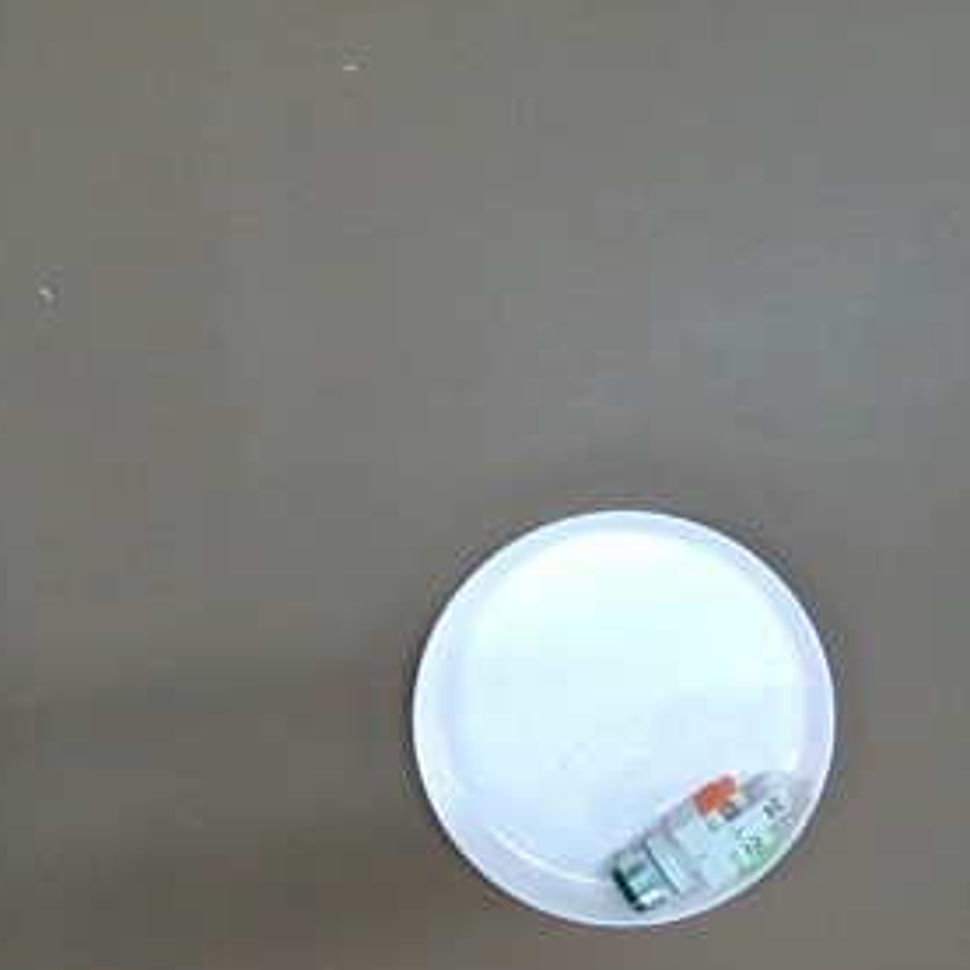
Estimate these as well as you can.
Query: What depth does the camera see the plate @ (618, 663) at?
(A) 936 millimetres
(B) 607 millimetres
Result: (B)
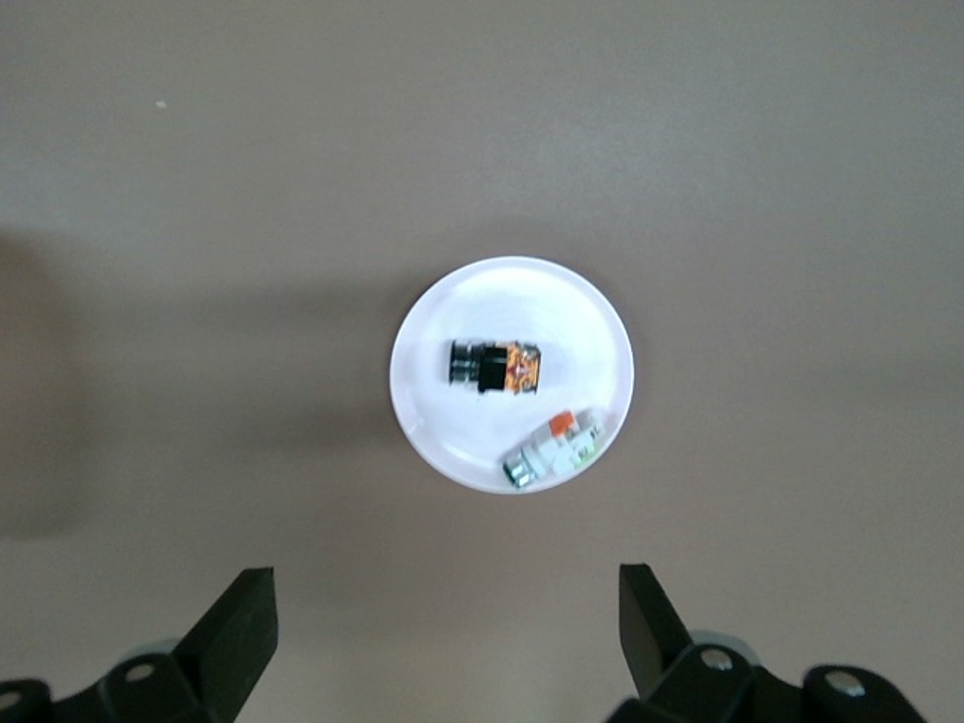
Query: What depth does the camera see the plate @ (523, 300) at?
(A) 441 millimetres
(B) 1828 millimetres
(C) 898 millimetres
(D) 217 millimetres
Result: (A)
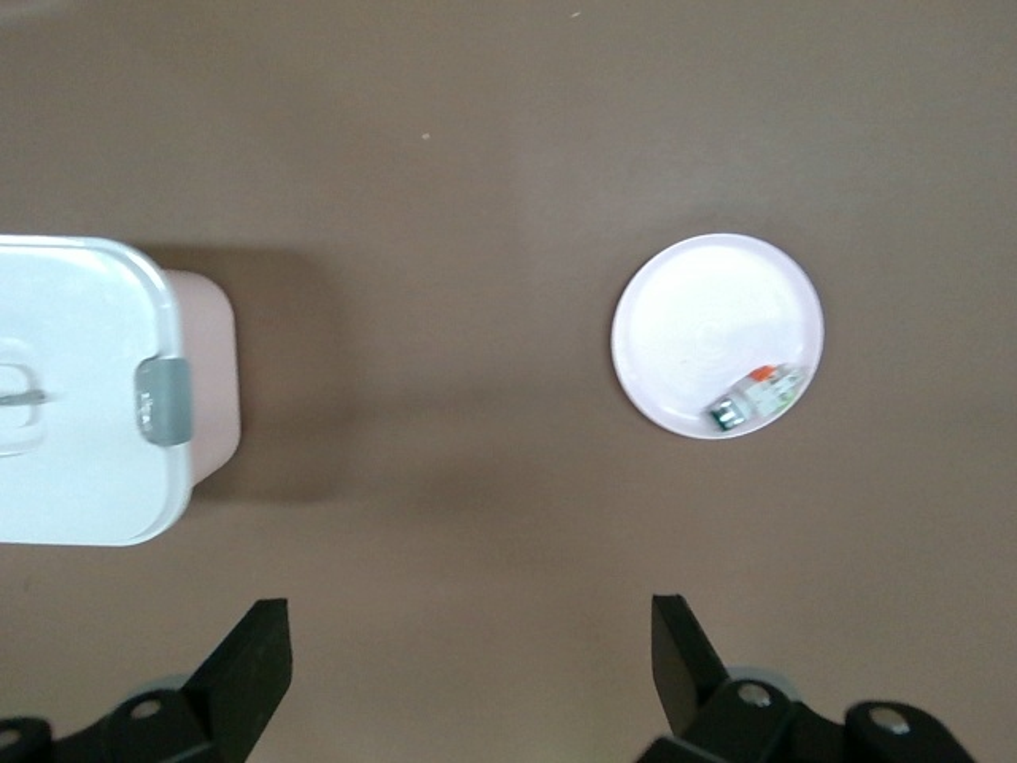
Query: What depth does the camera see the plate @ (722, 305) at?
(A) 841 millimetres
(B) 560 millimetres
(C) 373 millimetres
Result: (B)
